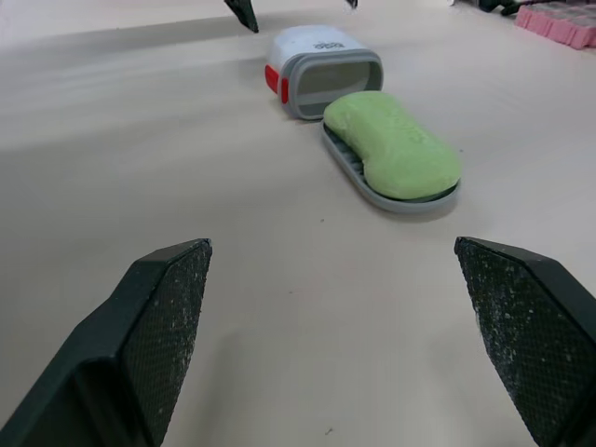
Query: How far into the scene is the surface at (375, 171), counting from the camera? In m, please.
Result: roughly 0.186 m
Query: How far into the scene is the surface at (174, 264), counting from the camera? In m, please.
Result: roughly 0.077 m
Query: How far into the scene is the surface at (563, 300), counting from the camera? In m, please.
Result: roughly 0.064 m
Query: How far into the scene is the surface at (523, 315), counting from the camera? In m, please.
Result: roughly 0.073 m
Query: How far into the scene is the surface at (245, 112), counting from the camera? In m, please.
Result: roughly 0.262 m
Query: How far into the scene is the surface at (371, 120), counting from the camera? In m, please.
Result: roughly 0.203 m
